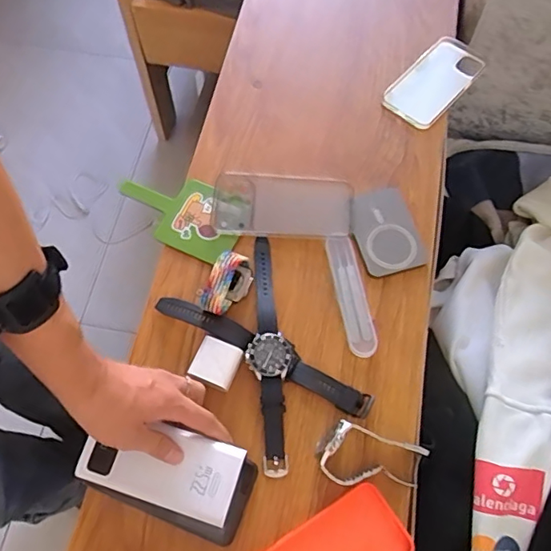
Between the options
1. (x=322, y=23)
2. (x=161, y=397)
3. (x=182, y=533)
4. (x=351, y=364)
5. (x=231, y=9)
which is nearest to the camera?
(x=161, y=397)

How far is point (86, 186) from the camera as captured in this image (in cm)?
142.5

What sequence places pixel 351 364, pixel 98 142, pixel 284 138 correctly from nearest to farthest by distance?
pixel 351 364, pixel 284 138, pixel 98 142

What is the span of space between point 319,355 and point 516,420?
220mm

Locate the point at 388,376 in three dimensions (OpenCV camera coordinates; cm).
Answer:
(11.6, 10.3, 54.3)

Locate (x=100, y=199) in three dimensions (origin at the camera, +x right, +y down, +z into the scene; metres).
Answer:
(-0.460, -0.201, 1.397)

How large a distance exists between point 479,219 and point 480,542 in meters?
0.41

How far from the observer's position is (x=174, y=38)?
1089mm

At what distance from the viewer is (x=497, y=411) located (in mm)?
572

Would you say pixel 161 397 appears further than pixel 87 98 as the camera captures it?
No

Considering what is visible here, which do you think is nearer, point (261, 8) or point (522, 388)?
point (522, 388)

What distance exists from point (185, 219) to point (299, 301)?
16.3 cm

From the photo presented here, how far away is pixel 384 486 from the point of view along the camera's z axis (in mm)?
496

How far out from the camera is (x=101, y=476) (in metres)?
0.47

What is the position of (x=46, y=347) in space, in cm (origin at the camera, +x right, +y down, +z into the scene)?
(-16.3, 5.1, 38.0)

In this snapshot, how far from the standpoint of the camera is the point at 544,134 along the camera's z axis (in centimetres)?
86.4

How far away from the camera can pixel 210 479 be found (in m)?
0.47

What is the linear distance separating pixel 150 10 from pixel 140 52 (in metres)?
0.10

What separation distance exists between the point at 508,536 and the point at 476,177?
0.48 metres

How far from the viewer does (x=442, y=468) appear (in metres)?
0.57

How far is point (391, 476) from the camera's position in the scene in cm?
49.7

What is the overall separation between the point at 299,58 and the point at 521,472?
1.886 ft
